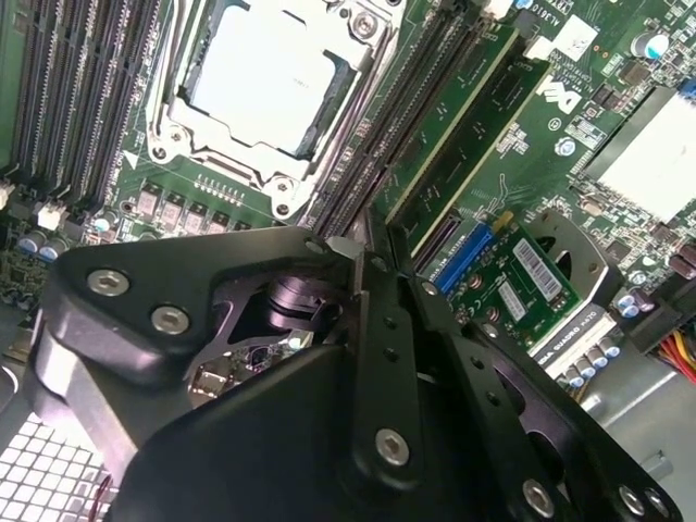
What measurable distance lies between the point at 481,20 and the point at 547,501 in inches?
5.71

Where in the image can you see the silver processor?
[266,71]

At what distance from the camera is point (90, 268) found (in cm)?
7.3

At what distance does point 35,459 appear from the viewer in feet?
0.576

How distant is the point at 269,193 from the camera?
18.7 cm

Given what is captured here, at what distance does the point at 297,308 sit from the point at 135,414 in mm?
55

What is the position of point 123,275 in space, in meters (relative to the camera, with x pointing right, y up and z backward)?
(-0.040, -0.003, -0.076)

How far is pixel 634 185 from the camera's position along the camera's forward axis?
0.182 meters

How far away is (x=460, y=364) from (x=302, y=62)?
11.9 centimetres

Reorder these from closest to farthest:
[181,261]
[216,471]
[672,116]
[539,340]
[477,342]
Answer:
1. [216,471]
2. [181,261]
3. [477,342]
4. [539,340]
5. [672,116]

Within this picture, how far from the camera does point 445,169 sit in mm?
173

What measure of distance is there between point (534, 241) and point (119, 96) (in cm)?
17.1

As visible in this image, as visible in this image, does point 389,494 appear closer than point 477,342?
Yes

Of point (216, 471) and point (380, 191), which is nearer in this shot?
point (216, 471)

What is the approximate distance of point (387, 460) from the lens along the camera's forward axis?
63 mm

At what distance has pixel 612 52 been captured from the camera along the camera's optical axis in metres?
0.162

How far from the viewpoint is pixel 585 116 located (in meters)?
0.175

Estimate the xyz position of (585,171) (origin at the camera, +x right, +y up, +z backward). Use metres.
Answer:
(0.104, 0.038, -0.186)
